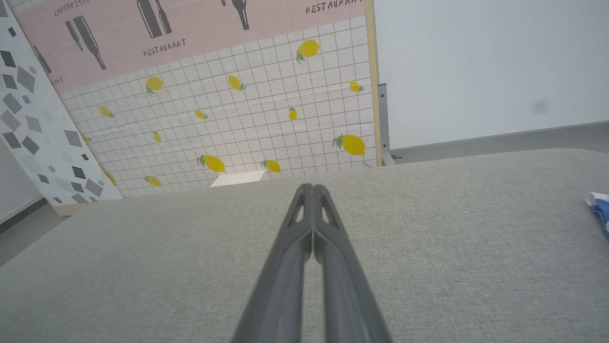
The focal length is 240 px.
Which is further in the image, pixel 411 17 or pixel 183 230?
pixel 411 17

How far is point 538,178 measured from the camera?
302 mm

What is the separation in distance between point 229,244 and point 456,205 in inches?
11.12

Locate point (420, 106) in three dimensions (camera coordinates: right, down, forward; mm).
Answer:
(478, -266, 992)

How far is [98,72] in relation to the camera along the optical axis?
904mm

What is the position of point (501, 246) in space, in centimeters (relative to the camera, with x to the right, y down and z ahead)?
(18.3, 6.9, 22.2)

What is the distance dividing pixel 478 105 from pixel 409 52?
0.358 meters

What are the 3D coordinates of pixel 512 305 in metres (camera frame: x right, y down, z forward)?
(0.155, 0.100, 0.176)

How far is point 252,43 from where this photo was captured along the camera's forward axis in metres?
0.795

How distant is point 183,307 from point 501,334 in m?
0.270

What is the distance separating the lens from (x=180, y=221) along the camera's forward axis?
38.7cm

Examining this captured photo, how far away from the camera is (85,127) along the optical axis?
1037mm

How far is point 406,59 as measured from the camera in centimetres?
91.7

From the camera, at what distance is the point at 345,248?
0.074m

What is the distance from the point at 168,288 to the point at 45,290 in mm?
205

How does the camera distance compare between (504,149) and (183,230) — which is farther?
(504,149)

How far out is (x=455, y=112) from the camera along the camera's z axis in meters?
0.985

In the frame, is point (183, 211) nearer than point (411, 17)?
Yes

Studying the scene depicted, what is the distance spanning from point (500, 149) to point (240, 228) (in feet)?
3.680

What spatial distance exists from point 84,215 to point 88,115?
73.7 cm

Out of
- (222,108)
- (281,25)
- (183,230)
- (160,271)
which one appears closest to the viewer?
(160,271)

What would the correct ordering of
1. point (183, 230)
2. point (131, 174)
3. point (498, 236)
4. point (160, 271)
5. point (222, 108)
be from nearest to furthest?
point (498, 236)
point (160, 271)
point (183, 230)
point (222, 108)
point (131, 174)

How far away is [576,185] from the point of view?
10.82 inches
